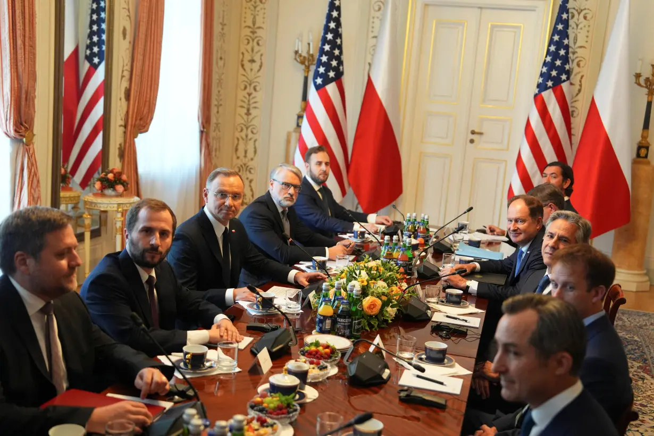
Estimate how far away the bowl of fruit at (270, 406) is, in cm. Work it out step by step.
Edge pixels: (247, 406), (300, 409)
Real span parallel to the image plane: about 14.7 cm
Apparent span = sqrt((300 - 247)^2 + (409 - 406)^2) = 53 px
Focal length: about 650 px
Depth = focal length * real span / apparent span = 650 * 14.7 / 53 = 180.3 cm
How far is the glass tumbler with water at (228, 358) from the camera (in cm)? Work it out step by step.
Edge pixels: (227, 341), (227, 370)
Real span parallel to the image plane: about 9.9 cm
Apparent span = 370 - 341 = 29 px
Depth = focal length * real span / apparent span = 650 * 9.9 / 29 = 221.9 cm
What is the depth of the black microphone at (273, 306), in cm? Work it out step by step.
Edge pixels: (249, 285), (296, 344)
Real span parallel to the image plane: about 30.2 cm
Apparent span = sqrt((296 - 249)^2 + (344 - 285)^2) = 75 px
Depth = focal length * real span / apparent span = 650 * 30.2 / 75 = 261.7 cm
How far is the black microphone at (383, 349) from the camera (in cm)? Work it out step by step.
Edge pixels: (343, 357), (425, 368)
Real span parallel to the image plane: about 29.4 cm
Apparent span = sqrt((425 - 343)^2 + (368 - 357)^2) = 83 px
Depth = focal length * real span / apparent span = 650 * 29.4 / 83 = 230.2 cm
